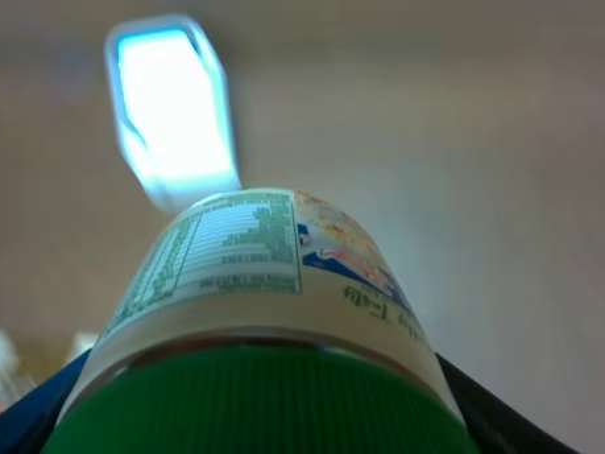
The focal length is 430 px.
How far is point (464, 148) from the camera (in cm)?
41.5
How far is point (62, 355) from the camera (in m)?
0.402
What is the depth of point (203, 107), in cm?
37.5
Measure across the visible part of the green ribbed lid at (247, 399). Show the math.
Real size ≈ 5.0 cm
Edges: (86, 400), (434, 398)
Size in pixels = √((434 − 86)² + (400 − 398)²) = 348 px
